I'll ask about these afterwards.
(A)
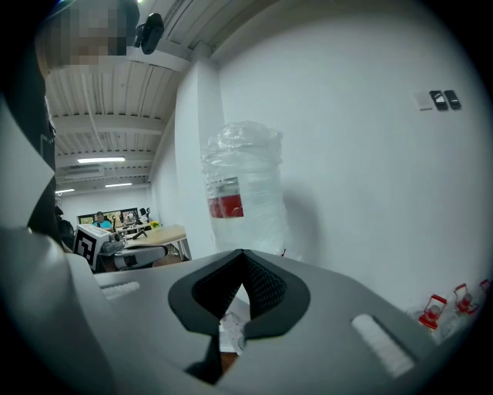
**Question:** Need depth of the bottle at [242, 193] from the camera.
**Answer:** approx. 28.5 cm

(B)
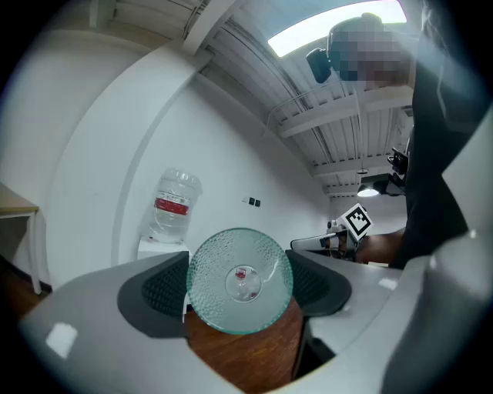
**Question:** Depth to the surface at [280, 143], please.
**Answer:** approx. 223.7 cm

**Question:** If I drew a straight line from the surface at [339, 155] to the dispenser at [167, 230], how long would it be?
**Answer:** approx. 403.3 cm

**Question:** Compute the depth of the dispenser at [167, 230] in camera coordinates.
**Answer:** approx. 56.7 cm

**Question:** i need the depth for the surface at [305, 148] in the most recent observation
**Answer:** approx. 291.5 cm

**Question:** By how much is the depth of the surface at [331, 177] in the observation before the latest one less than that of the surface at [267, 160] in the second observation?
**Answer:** 151.5 cm

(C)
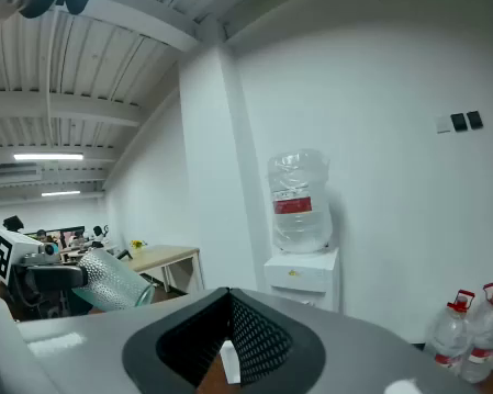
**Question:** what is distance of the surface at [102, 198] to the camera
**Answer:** approx. 434.2 cm

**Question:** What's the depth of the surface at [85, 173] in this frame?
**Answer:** approx. 355.0 cm

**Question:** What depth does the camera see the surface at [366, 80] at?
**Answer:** approx. 81.2 cm

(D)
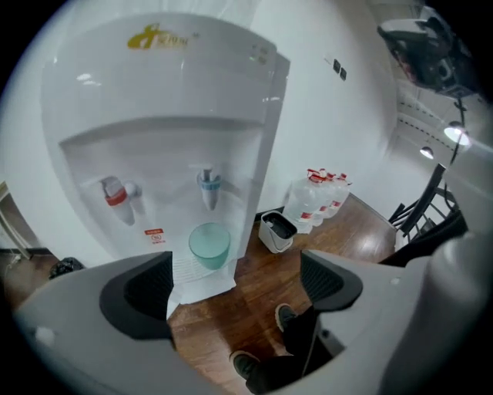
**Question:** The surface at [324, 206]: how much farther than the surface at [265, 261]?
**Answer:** approx. 21.7 cm

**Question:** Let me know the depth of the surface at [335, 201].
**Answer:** approx. 112.7 cm

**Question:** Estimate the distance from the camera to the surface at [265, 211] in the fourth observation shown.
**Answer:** approx. 94.7 cm

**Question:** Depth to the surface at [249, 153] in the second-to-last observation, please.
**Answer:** approx. 120.4 cm

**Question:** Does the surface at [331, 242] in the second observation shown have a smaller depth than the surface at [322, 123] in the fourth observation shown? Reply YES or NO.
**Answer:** YES

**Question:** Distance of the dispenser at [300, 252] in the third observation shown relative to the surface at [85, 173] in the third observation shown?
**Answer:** approx. 565.6 cm

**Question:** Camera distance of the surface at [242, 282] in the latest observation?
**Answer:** approx. 59.8 cm

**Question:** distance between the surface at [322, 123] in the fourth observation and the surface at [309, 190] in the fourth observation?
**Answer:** approx. 54.5 cm

